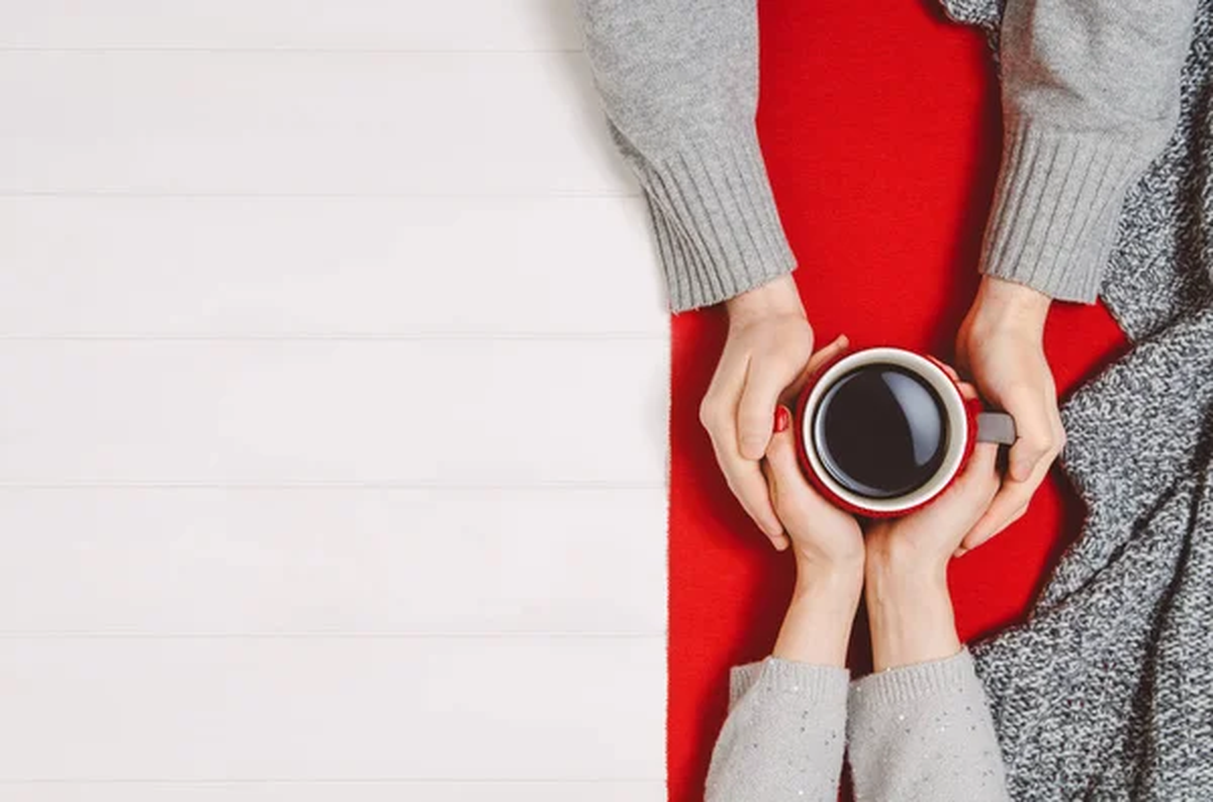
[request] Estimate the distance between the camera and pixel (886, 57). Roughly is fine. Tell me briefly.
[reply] 120 centimeters.
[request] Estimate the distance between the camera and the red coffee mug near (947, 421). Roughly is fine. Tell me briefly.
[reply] 104 centimeters.
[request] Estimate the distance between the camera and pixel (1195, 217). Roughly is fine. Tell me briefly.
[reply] 114 centimeters.
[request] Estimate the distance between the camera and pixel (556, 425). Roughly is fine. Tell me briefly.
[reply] 118 centimeters.
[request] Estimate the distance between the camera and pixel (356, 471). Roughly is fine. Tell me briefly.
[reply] 118 centimeters.
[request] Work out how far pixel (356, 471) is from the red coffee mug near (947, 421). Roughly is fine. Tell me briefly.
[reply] Roughly 36 centimeters.
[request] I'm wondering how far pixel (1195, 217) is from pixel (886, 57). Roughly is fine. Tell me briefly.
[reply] About 21 centimeters apart.
